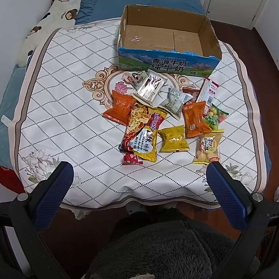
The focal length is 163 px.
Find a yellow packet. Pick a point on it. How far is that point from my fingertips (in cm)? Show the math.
Where the fingertips would meet: at (142, 157), depth ≈ 13.1 cm
Yellow packet: at (173, 139), depth ≈ 40.0 cm
Ahead = object depth − fingertip depth = 40.0 − 13.1 = 26.9 cm
Right of the fingertips ≈ 7.7 cm
Down from the fingertips ≈ 2.6 cm
Total distance = √(ahead² + right² + down²) = √(26.9² + 7.7² + 2.6²) = 28.1 cm
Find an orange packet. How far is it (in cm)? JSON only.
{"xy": [195, 118], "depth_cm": 41.7}
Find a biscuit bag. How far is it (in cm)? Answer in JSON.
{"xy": [208, 148], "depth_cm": 38.3}
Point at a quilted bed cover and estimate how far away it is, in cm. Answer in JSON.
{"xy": [64, 94], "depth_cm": 41.0}
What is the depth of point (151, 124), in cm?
40.8
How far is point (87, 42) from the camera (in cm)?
46.2
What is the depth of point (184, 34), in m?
0.529
